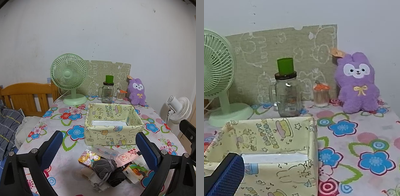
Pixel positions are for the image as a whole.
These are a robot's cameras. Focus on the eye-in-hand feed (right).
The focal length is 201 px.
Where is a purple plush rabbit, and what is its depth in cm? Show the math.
Location: (357, 83)
Edges: (337, 86), (374, 80)
Apparent span = √((374 - 337)² + (86 - 80)²) = 37 px
Physical span ≈ 12.7 cm
Distance = focal length × physical span / apparent span = 201 × 12.7 / 37 = 69.0 cm
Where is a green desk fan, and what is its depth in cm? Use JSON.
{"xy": [206, 74], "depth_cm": 49.6}
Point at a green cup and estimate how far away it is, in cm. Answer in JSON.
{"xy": [285, 66], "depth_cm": 60.3}
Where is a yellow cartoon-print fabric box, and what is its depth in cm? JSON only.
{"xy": [276, 181], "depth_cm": 28.6}
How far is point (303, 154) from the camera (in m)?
0.432
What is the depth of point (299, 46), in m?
0.713
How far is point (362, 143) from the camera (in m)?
0.480
